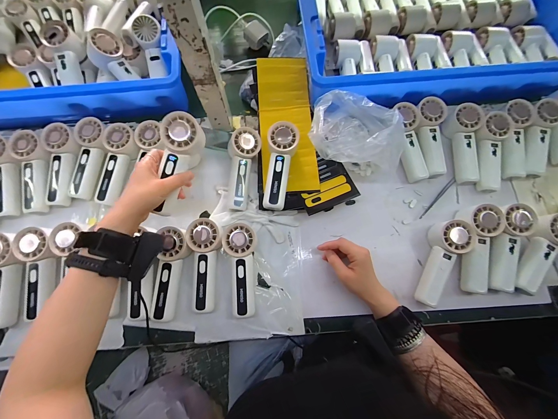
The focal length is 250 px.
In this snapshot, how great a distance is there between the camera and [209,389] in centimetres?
110.4

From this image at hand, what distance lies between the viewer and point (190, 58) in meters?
0.361

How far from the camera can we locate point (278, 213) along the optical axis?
0.475m

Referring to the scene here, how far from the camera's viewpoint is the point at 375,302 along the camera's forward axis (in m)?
0.405

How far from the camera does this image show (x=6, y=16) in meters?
0.603

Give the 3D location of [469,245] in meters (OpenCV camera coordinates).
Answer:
(0.346, 0.065, 0.445)

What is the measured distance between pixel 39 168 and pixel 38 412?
0.429 metres

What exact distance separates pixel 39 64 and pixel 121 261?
1.816ft

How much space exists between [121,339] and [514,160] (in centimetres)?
86.4

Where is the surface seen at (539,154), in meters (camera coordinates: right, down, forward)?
(0.579, -0.122, 0.545)

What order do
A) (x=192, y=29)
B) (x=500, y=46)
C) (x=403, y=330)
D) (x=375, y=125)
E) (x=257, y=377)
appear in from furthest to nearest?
1. (x=500, y=46)
2. (x=257, y=377)
3. (x=375, y=125)
4. (x=403, y=330)
5. (x=192, y=29)

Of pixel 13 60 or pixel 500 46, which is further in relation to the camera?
pixel 500 46

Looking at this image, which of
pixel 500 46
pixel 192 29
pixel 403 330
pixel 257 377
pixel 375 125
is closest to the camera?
pixel 192 29

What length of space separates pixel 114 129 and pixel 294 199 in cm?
37.5

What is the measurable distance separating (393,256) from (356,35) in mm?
549

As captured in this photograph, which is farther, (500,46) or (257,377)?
(500,46)

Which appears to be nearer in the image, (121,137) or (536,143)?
(121,137)

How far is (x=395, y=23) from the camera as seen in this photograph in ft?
1.961

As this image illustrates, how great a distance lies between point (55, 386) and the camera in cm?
25.7

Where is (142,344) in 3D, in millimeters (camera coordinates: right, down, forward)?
(-239, 235, 429)

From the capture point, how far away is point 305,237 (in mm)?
478

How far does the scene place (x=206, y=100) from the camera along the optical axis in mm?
438

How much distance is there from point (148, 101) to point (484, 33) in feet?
2.681
